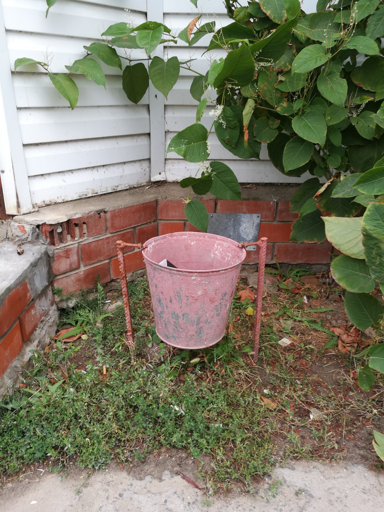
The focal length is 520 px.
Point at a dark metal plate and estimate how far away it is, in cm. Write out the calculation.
Pixel: (236, 226)
Edge pixels: (209, 221), (258, 231)
Span in pixels = √((258 - 209)² + (231 - 221)²) = 50 px
True span ≈ 18.6 cm
Distance = focal length × true span / span in pixels = 520 × 18.6 / 50 = 193.4 cm
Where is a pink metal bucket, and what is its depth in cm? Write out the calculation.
Pixel: (192, 286)
Edge pixels: (188, 348), (195, 232)
Span in pixels = √((195 - 188)² + (348 - 232)²) = 116 px
True span ≈ 33.2 cm
Distance = focal length × true span / span in pixels = 520 × 33.2 / 116 = 148.8 cm
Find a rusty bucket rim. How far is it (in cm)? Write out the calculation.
Pixel: (194, 235)
Edge pixels: (143, 249), (246, 253)
Span in pixels = √((246 - 143)² + (253 - 249)²) = 103 px
True span ≈ 32.0 cm
Distance = focal length × true span / span in pixels = 520 × 32.0 / 103 = 161.6 cm
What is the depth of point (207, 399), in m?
1.470
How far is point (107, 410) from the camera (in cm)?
143.3
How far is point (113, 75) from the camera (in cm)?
175.5
